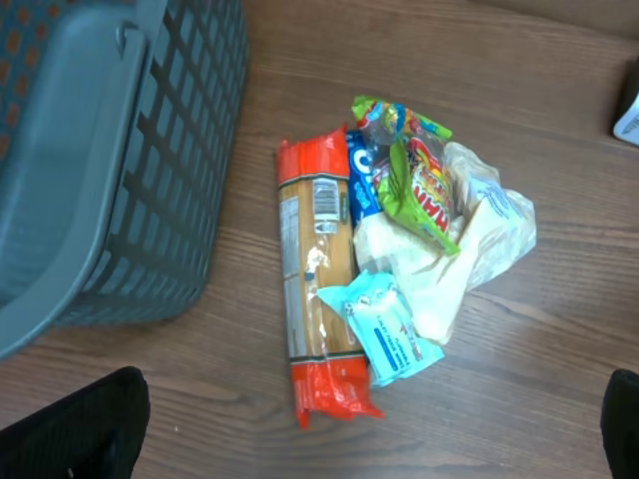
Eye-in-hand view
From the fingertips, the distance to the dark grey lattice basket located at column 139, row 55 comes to 22.5 cm.
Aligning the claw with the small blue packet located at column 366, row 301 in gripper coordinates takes 0.3 cm left and 15.1 cm down.
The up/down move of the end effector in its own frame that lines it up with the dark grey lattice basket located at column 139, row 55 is 6.0 cm up.
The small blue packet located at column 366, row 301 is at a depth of 39.4 cm.
